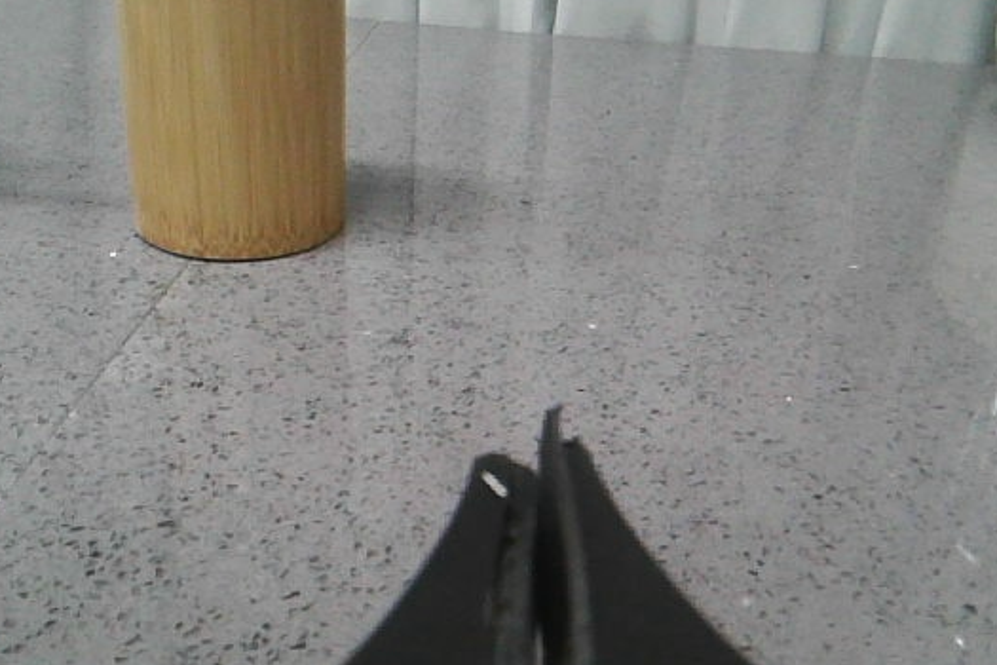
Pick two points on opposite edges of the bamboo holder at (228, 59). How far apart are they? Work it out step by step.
Real size ≈ 7.8 cm
Edge pixels: (120, 60), (346, 60)
Size in pixels = 346 - 120 = 226 px
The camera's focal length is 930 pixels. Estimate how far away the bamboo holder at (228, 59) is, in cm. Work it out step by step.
Depth = focal length * real size / size in pixels = 930 * 7.8 / 226 = 32.1 cm
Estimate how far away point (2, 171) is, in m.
0.412
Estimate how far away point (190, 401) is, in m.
0.269
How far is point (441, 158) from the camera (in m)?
0.471
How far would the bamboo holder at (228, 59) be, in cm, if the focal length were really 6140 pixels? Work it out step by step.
Depth = focal length * real size / size in pixels = 6140 * 7.8 / 226 = 211.9 cm
